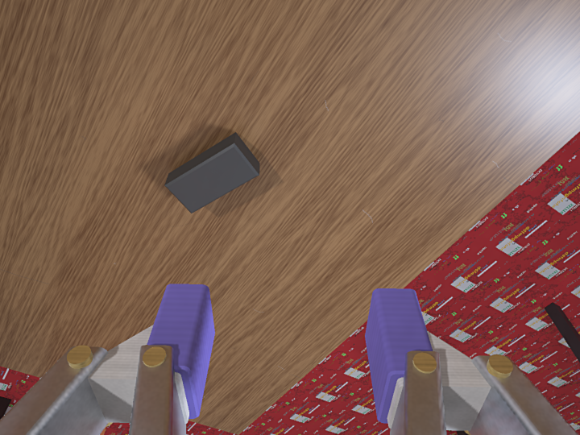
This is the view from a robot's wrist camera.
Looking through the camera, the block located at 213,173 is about 27.8 cm away.
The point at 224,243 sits 33.6 cm from the camera.
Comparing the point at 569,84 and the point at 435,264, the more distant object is the point at 435,264.
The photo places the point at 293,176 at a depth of 30.3 cm.
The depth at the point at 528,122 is 28.5 cm.
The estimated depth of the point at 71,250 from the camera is 33.4 cm.
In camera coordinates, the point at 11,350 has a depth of 40.1 cm.
